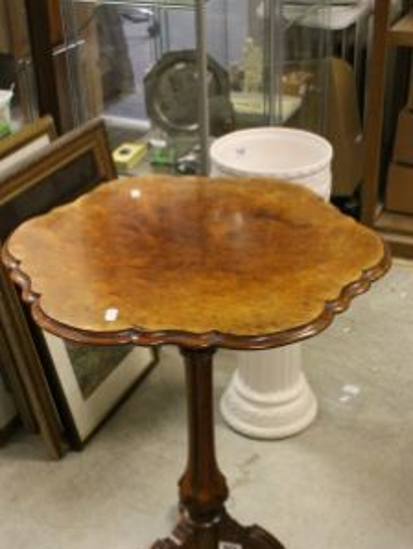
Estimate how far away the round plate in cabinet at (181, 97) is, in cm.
262.1
